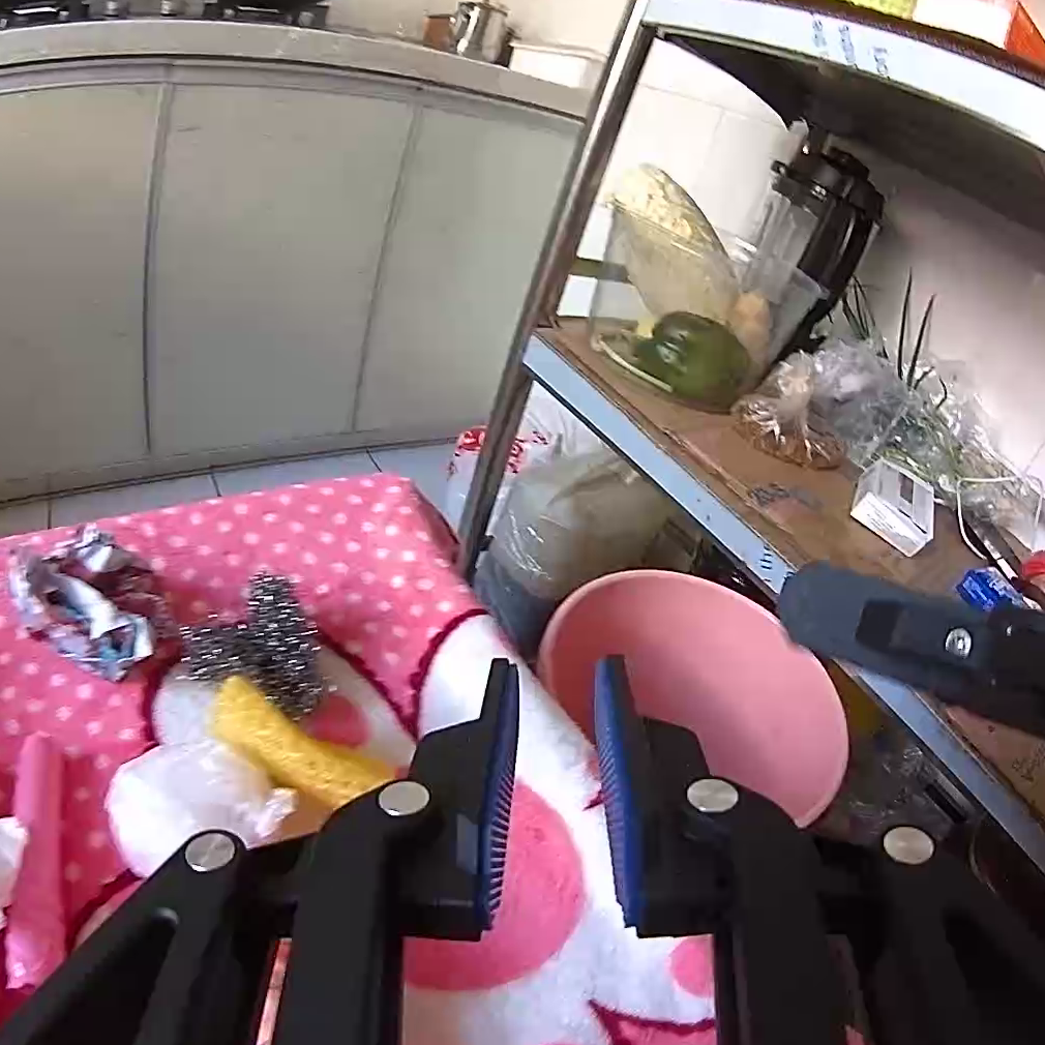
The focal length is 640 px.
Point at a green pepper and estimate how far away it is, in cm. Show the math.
Location: (689, 354)
Edges: (651, 335), (744, 385)
Apparent size = √((744 − 651)² + (385 − 335)²) = 106 px
True size ≈ 10.2 cm
Depth = focal length × true size ÷ apparent size = 640 × 10.2 ÷ 106 = 61.6 cm
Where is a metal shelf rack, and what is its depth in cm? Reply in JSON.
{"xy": [565, 229], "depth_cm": 59.7}
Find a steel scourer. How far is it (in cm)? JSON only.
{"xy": [271, 642], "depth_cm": 25.4}
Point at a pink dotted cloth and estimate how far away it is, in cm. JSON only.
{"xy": [317, 539], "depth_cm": 34.2}
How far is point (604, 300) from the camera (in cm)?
61.5
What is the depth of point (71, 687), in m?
0.222
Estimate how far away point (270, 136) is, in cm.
72.5
